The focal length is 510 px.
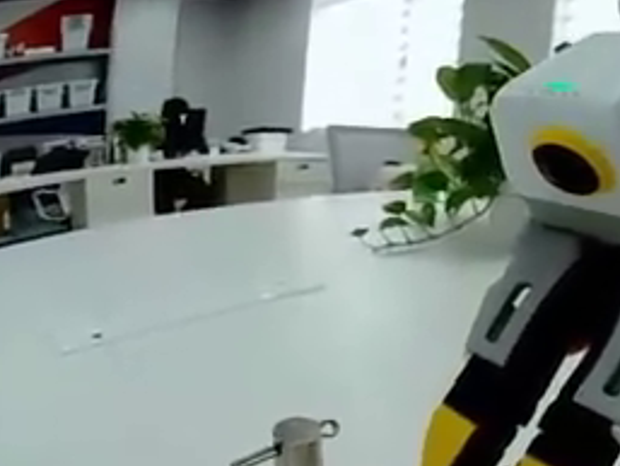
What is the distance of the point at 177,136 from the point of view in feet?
11.91

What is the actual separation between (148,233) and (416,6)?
3.25 meters

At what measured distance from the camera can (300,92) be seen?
4723 mm

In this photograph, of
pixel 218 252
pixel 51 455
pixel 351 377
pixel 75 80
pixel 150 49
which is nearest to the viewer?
pixel 51 455

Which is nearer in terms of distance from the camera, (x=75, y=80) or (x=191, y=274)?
(x=191, y=274)

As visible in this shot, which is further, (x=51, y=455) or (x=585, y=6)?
(x=585, y=6)

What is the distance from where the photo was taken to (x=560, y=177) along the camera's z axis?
0.14 m

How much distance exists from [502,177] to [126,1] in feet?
17.77

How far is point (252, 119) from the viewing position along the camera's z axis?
17.849ft

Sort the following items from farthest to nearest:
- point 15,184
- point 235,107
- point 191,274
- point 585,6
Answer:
point 235,107, point 15,184, point 585,6, point 191,274

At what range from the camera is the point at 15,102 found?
4305 millimetres

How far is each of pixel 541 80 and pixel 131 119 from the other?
11.343 feet

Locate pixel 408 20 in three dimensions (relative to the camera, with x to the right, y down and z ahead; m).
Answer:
(0.646, -1.616, 3.562)

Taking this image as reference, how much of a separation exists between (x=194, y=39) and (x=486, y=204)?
5460mm

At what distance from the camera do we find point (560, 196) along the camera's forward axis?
0.15 meters

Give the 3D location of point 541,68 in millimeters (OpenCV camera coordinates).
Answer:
(65, -52, 137)

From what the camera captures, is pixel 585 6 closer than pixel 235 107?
Yes

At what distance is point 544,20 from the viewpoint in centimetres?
250.2

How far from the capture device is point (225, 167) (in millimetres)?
3974

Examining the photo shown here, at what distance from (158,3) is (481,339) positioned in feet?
19.35

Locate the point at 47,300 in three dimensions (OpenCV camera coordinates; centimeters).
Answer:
(-31.8, 6.1, 55.2)

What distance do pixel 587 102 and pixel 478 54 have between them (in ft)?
10.24

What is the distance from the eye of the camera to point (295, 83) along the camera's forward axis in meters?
4.78
